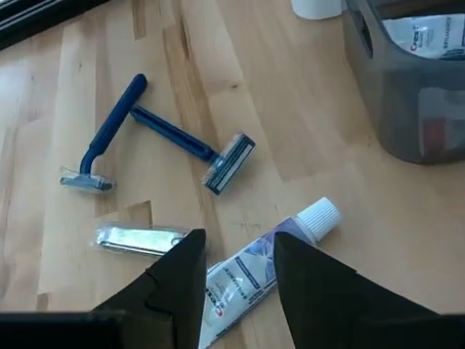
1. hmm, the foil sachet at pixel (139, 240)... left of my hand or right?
From what I can see, left.
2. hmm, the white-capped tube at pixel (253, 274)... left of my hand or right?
From what I can see, right.
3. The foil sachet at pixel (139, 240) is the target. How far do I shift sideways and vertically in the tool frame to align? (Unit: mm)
Aligning the claw with the foil sachet at pixel (139, 240) in the gripper's frame takes 53 millimeters left and 45 millimeters down.
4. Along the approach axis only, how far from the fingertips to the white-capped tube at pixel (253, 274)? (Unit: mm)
It's 45 millimeters.
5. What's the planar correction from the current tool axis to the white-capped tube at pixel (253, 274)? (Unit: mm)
Move the gripper 12 millimeters right and 44 millimeters down.
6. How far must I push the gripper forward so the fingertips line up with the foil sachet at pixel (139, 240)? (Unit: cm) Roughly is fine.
Close to 8 centimeters.
